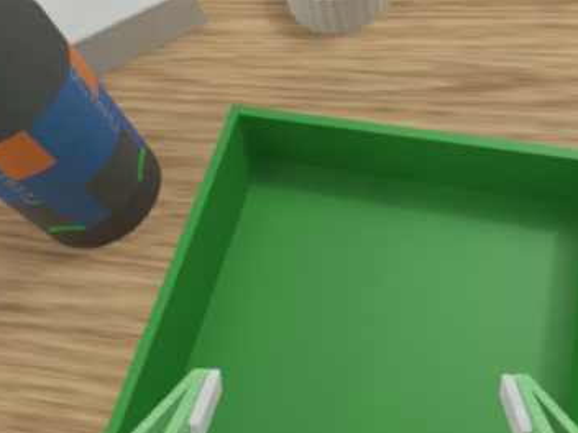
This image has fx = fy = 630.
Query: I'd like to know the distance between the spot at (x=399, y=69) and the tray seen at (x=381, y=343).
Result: 114 mm
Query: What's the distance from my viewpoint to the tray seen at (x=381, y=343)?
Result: 202 mm
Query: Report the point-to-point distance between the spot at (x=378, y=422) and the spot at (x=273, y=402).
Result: 34 mm
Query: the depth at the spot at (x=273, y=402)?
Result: 202 mm
